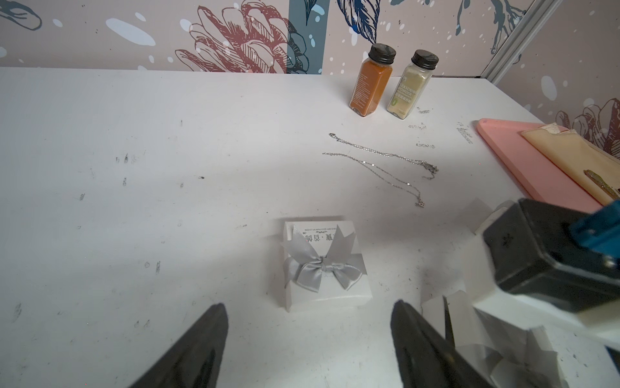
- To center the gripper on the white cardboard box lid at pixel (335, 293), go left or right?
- Right.
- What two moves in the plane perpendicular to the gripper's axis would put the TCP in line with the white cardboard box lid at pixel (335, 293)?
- Right by 2.3 centimetres, down by 7.2 centimetres.
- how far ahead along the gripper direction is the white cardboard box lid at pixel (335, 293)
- Approximately 6.8 centimetres.
